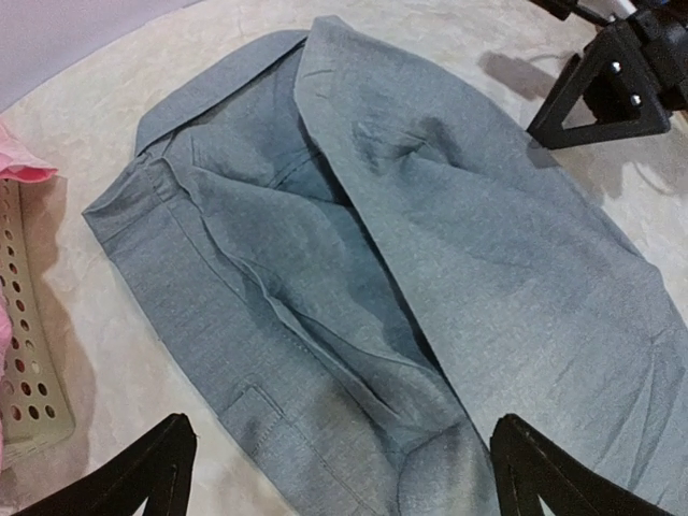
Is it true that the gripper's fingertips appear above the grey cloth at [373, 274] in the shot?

no

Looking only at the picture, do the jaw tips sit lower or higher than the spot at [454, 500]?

higher

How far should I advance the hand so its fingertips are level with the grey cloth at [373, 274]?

8.5 cm

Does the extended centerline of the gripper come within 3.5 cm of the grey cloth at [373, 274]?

yes

